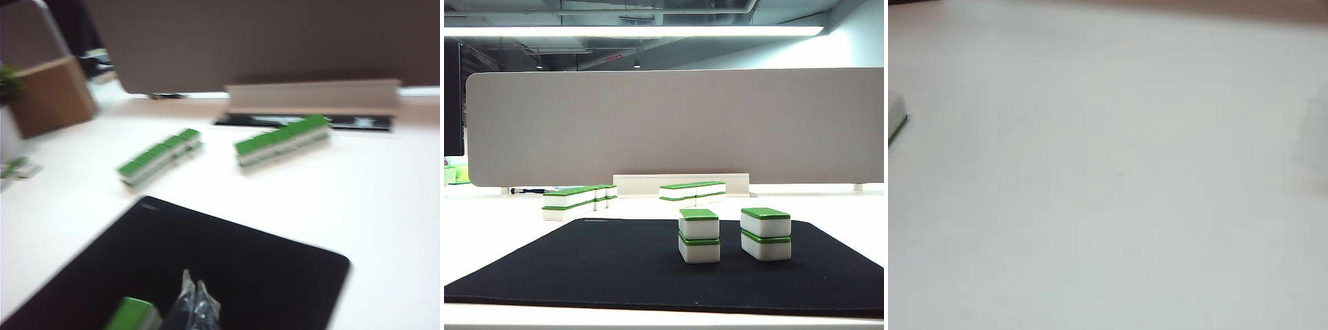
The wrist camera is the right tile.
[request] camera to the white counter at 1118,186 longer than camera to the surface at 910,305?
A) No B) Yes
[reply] B
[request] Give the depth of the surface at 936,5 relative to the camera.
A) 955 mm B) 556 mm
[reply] B
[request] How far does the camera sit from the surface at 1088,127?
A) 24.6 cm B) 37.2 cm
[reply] B
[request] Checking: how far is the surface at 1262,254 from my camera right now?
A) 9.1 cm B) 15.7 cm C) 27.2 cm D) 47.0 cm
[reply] C
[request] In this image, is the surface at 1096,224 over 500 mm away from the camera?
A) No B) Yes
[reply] A
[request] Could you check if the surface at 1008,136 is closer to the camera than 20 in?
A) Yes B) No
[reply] A
